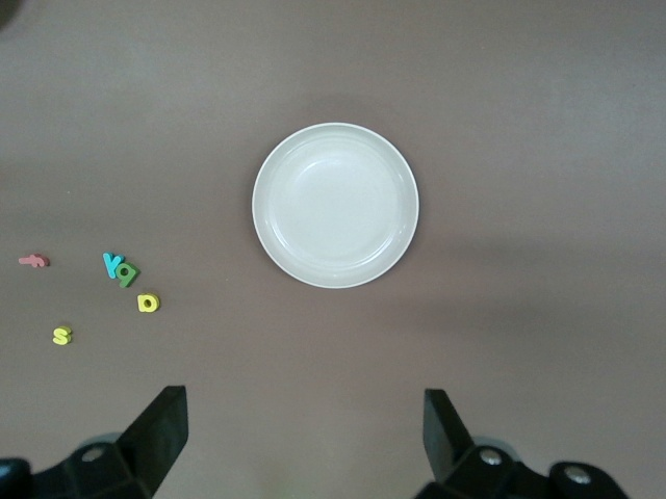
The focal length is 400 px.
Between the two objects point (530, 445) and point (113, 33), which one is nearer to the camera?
point (113, 33)

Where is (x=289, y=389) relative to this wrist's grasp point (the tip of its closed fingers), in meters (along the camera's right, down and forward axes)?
(-0.054, 0.136, 0.406)

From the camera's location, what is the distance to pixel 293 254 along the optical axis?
1.675 ft

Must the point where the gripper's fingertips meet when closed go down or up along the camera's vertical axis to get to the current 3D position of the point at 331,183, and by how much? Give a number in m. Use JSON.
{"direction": "up", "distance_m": 0.142}

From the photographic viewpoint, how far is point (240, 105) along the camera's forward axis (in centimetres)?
47.7

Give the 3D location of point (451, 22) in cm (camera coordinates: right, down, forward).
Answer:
(13.0, -25.7, 44.9)

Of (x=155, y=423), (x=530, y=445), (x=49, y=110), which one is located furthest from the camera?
(x=530, y=445)

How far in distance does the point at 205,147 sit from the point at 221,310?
0.214 meters

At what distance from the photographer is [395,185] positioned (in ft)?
1.586

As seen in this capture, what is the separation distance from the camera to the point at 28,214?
0.518m

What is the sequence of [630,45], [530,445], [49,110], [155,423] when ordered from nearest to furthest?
[155,423], [630,45], [49,110], [530,445]

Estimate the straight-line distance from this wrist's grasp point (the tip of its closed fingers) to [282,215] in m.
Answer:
0.356

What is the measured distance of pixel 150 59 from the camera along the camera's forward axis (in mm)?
468

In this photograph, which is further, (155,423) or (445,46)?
(445,46)

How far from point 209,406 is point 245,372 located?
80 millimetres

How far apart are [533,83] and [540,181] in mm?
114

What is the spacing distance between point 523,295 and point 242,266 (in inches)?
14.52

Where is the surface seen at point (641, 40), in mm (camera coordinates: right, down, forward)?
(342, -237, 448)

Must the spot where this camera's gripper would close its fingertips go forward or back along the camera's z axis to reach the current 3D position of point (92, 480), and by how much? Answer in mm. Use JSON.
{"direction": "back", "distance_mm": 68}

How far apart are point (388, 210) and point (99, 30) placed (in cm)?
39.8

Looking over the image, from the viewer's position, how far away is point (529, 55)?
1.492 feet

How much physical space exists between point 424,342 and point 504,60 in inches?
14.18

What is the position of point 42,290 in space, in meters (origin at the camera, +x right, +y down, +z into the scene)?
(-0.400, 0.054, 0.544)

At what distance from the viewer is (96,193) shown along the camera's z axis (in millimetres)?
509

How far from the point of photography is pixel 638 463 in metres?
0.576

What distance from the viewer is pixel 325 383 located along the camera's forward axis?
565mm
